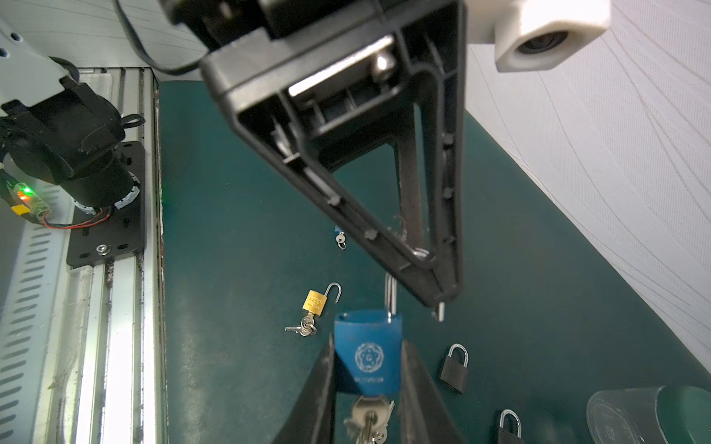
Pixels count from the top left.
From where the picture was taken, the blue padlock seen at x=366, y=362 is about 8.4cm away.
The point at x=495, y=41 has a depth from the camera of 11.2cm.
The point at x=258, y=374 sits 27.7cm from the camera.
The point at x=504, y=370 lies at roughly 33.6cm from the camera.
The point at x=259, y=24 has a depth from the camera of 6.2cm.
The camera sees the point at x=528, y=364 at a depth of 34.8cm.
